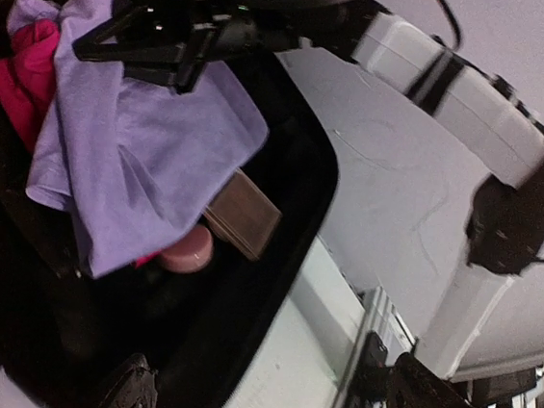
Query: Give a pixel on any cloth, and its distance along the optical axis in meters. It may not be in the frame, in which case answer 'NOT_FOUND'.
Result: (139, 163), 0.230 m
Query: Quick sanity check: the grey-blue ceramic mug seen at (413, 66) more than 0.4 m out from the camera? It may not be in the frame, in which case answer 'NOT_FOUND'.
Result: NOT_FOUND
